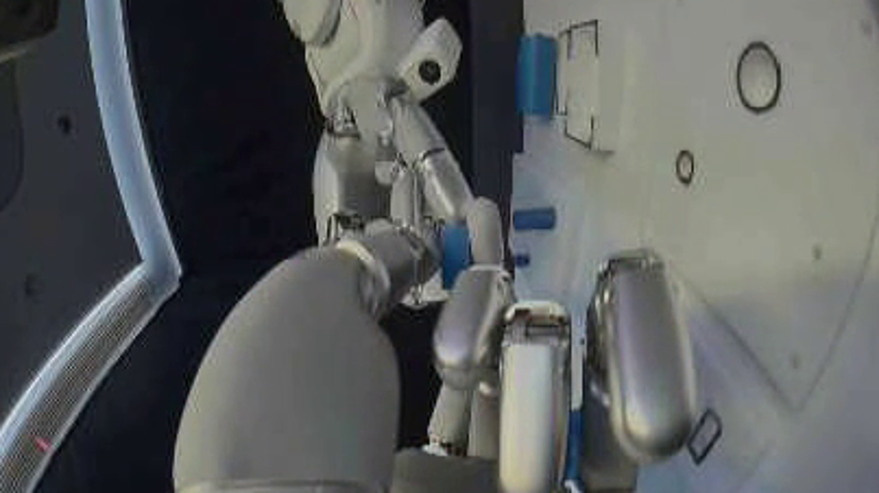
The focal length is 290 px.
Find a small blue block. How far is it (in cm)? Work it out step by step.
Location: (535, 73)
Edges: (536, 35), (536, 116)
Size in the image = 116 - 35 = 81 px
Physical size ≈ 5.8 cm
Distance = focal length * physical size / size in the image = 290 * 5.8 / 81 = 20.8 cm
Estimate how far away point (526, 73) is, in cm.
22.3
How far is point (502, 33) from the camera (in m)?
0.349
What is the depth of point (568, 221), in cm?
23.5
